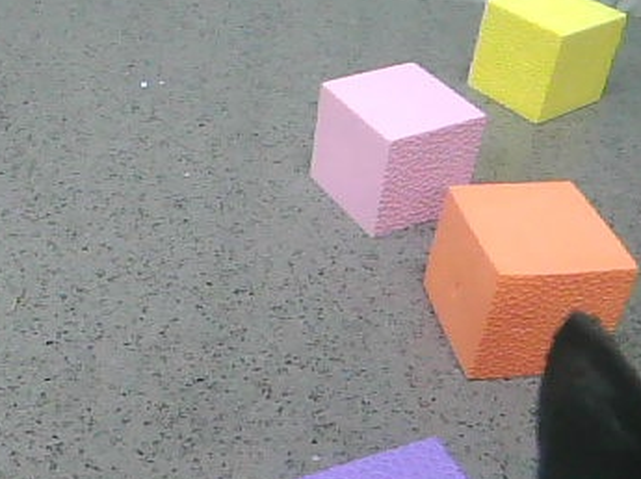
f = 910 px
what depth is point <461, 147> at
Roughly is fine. The depth is 46 centimeters.
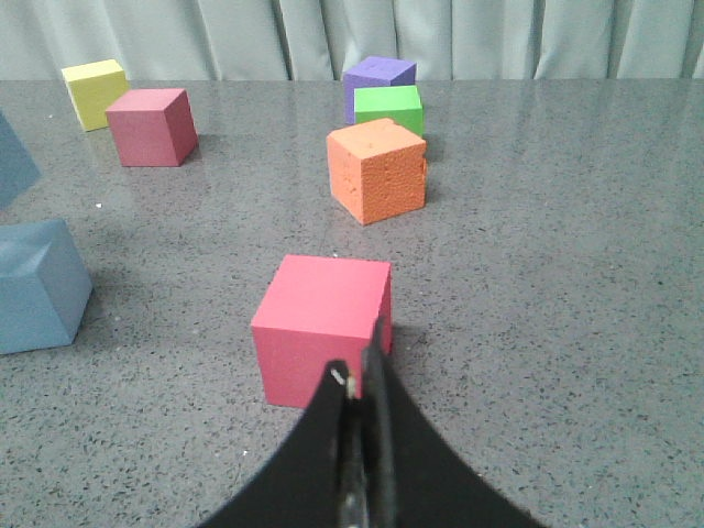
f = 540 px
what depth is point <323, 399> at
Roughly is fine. The depth is 9 centimeters.
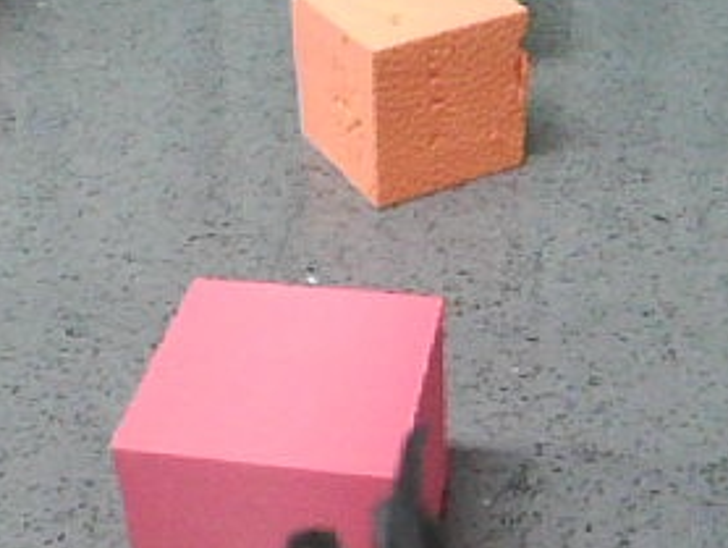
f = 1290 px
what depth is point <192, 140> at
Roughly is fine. The depth is 49 centimeters.
